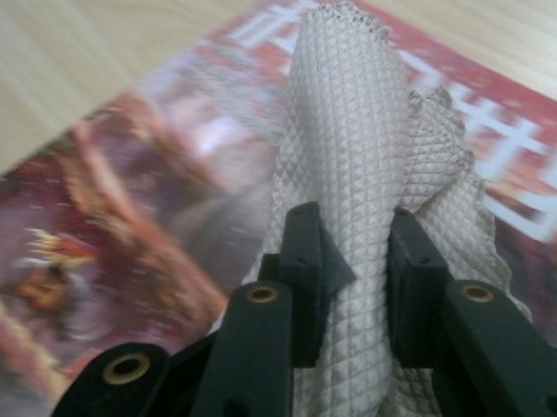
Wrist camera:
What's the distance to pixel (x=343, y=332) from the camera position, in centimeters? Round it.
around 7 cm
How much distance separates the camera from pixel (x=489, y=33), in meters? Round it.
around 0.16 m
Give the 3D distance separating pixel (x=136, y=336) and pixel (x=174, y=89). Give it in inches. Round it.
around 4 in
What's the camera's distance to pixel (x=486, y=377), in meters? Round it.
around 0.05 m
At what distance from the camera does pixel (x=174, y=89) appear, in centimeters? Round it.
around 15 cm
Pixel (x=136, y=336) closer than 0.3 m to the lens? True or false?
true
